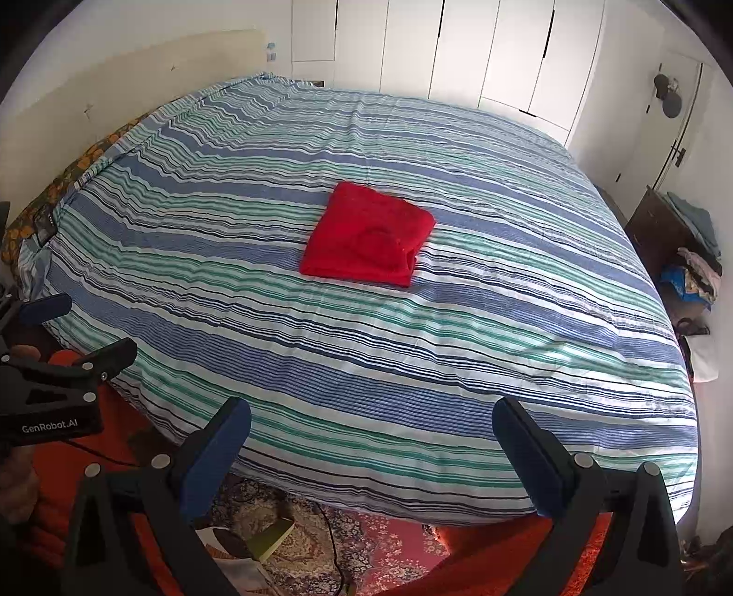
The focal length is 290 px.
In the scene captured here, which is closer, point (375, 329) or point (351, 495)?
point (351, 495)

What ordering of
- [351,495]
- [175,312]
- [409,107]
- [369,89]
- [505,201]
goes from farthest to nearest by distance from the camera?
[369,89] → [409,107] → [505,201] → [175,312] → [351,495]

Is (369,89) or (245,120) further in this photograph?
(369,89)

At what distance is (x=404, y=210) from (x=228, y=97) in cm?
111.1

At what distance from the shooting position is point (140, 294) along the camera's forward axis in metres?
0.415

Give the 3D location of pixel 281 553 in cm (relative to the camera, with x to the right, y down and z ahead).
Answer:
(-21.7, 63.0, 48.3)

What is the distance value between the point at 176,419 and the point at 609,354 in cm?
70.8

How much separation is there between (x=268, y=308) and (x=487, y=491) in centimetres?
38.6

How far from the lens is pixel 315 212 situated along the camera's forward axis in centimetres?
57.3

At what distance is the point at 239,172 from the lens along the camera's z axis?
683 mm

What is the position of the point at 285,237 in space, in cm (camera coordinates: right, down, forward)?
(-15.1, -11.3, 51.9)

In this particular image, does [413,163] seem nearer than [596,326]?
No

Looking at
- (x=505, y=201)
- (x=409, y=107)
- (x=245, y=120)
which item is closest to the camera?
(x=505, y=201)

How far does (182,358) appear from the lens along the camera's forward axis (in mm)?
345

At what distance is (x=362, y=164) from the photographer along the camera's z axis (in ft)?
2.381

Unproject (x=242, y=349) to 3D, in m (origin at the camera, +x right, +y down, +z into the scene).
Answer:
(-0.169, 0.068, 0.363)

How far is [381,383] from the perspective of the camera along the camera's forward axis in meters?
0.345

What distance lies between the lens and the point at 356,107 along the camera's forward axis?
1.128 metres

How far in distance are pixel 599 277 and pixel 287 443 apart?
690 mm

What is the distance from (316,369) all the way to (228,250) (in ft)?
0.999

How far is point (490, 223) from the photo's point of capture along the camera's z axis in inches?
22.44

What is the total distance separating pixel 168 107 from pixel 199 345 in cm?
104.6

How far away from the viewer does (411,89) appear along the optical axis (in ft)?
6.017
